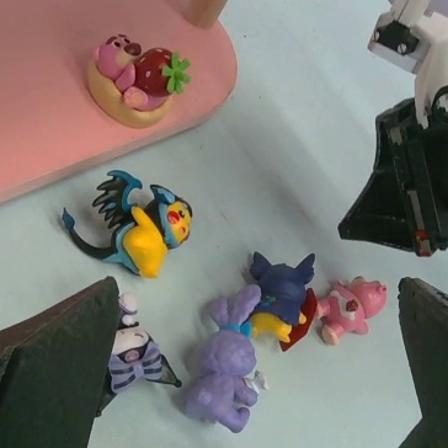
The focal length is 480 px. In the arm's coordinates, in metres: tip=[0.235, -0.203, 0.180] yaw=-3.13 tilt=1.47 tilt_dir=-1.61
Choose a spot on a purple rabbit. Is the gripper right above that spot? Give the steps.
Purple rabbit: at (217, 398)
Going straight down, the gripper lands at: (115, 405)
Error right in the picture ≈ 0.049 m
Error up in the picture ≈ 0.002 m
Picture right, in the arm's axes = (cos(yaw), sin(yaw)) = (cos(-3.13), sin(-3.13)) = (-1.000, -0.012)
Picture up, in the arm's axes = (-sin(yaw), cos(yaw)) = (0.012, -1.000)
Move = error right × picture right + error up × picture up = 0.049 × (-1.000, -0.012) + 0.002 × (0.012, -1.000) = (-0.049, -0.003) m
Goal = tip + move = (0.235, -0.203) + (-0.049, -0.003) = (0.186, -0.206) m
Distance to move = √((-0.049)² + (-0.003)²) = 0.049 m
Lined up (within 0.02 m)? 0.049 ≥ 0.02, so no
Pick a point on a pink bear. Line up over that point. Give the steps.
Pink bear: at (351, 303)
Going straight down, the gripper lands at: (115, 405)
Error right in the picture ≈ 0.156 m
Error up in the picture ≈ 0.085 m
Picture right, in the arm's axes = (cos(yaw), sin(yaw)) = (cos(-3.13), sin(-3.13)) = (-1.000, -0.012)
Picture up, in the arm's axes = (-sin(yaw), cos(yaw)) = (0.012, -1.000)
Move = error right × picture right + error up × picture up = 0.156 × (-1.000, -0.012) + 0.085 × (0.012, -1.000) = (-0.155, -0.087) m
Goal = tip + move = (0.235, -0.203) + (-0.155, -0.087) = (0.080, -0.290) m
Distance to move = √((-0.155)² + (-0.087)²) = 0.178 m
Already lined up (within 0.02 m)? 0.178 ≥ 0.02, so no
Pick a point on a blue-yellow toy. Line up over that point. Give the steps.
Blue-yellow toy: at (154, 229)
Going straight down, the gripper lands at: (115, 405)
Error right in the picture ≈ 0.000 m
Error up in the picture ≈ 0.100 m
Picture right, in the arm's axes = (cos(yaw), sin(yaw)) = (cos(-3.13), sin(-3.13)) = (-1.000, -0.012)
Picture up, in the arm's axes = (-sin(yaw), cos(yaw)) = (0.012, -1.000)
Move = error right × picture right + error up × picture up = 0.000 × (-1.000, -0.012) + 0.100 × (0.012, -1.000) = (0.001, -0.100) m
Goal = tip + move = (0.235, -0.203) + (0.001, -0.100) = (0.236, -0.303) m
Distance to move = √(0.001² + (-0.100)²) = 0.100 m
Already lined up (within 0.02 m)? 0.100 ≥ 0.02, so no
